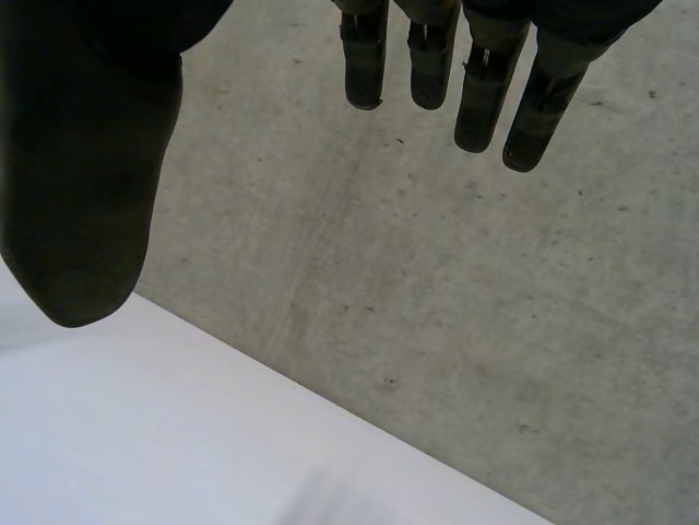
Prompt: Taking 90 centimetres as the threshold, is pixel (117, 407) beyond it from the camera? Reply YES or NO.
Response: NO.

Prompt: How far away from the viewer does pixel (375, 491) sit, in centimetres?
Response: 54.9 centimetres.

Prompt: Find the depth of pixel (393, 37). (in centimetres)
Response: 65.6 centimetres.

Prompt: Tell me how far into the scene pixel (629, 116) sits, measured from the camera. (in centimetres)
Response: 57.0 centimetres.

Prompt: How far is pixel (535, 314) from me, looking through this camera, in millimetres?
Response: 615 millimetres.

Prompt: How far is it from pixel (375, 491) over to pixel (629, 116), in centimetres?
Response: 59.7 centimetres.

